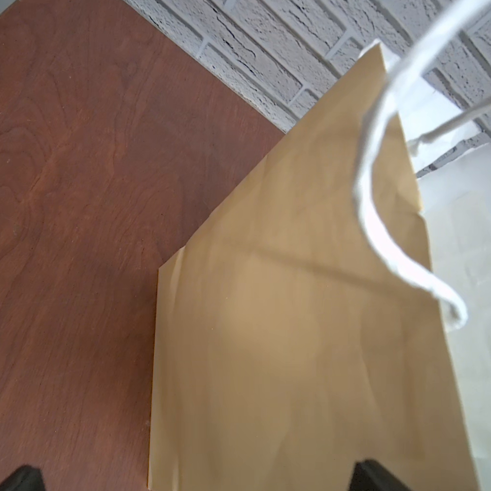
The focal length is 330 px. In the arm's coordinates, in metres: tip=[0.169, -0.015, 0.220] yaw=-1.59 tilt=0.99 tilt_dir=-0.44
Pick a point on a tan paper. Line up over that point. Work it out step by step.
Tan paper: at (303, 377)
Spot straight below the gripper: (62, 446)
Error right in the picture: about 0.064 m
Error up in the picture: about 0.031 m
Picture right, in the arm's axes = (cos(yaw), sin(yaw)) = (cos(-1.59), sin(-1.59)) = (-0.019, -1.000)
Picture up, in the arm's axes = (-sin(yaw), cos(yaw)) = (1.000, -0.019)
Move = error right * picture right + error up * picture up = 0.064 * (-0.019, -1.000) + 0.031 * (1.000, -0.019) = (0.030, -0.065) m
Goal = tip + move = (0.169, -0.015) + (0.030, -0.065) = (0.199, -0.080) m
Distance to move = sqrt(0.030^2 + (-0.065)^2) = 0.072 m
Lined up already (within 0.02 m)? 0.072 >= 0.02, so no
